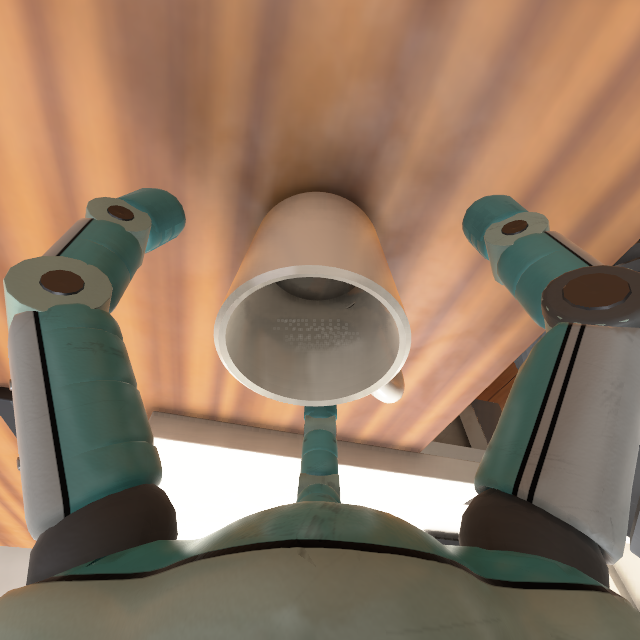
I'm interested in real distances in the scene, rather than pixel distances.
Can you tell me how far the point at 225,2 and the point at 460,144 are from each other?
0.340ft

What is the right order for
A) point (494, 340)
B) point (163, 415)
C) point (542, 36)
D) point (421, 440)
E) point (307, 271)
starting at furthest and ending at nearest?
point (421, 440), point (163, 415), point (494, 340), point (542, 36), point (307, 271)

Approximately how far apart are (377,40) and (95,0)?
0.328 ft

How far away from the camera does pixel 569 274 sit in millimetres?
68

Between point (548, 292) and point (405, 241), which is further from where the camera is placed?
point (405, 241)

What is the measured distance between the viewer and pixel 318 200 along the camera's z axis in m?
0.133

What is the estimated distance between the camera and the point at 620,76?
0.387ft

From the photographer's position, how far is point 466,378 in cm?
23.6

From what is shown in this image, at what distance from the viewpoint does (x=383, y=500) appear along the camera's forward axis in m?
0.331

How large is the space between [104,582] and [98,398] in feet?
0.091

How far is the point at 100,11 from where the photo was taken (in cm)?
10.9

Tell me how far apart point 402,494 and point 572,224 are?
28.6 cm

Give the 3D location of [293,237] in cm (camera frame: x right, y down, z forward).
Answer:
(-0.9, -2.8, 10.5)

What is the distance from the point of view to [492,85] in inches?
4.74

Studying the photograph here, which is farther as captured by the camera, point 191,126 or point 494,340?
point 494,340

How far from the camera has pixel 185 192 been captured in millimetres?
149

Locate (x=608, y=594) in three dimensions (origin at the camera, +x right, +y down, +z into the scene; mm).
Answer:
(33, 31, 35)

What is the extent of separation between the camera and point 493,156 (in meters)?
0.137

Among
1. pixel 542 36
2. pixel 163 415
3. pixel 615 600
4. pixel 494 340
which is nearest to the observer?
pixel 615 600

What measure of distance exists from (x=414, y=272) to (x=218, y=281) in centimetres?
11.5

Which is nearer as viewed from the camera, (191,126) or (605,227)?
(191,126)

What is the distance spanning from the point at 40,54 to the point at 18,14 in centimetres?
1.1

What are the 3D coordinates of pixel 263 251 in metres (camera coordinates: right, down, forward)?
(-0.019, -0.023, 0.105)
